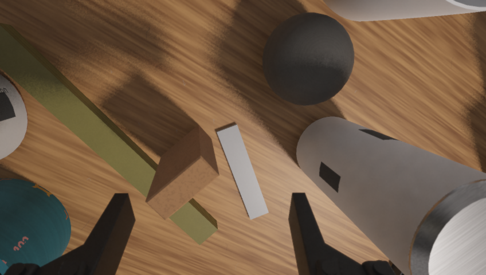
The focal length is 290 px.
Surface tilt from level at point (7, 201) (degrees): 88°
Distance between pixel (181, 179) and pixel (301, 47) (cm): 9.4 cm
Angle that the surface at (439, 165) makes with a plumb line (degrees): 0°
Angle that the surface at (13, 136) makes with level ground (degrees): 90°
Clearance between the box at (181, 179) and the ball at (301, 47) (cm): 5.4 cm
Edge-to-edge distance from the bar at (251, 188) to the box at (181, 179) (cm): 0.5 cm
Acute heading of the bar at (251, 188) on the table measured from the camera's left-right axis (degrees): 71°
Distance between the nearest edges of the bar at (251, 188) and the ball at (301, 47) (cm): 3.8 cm
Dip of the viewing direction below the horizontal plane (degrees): 73°
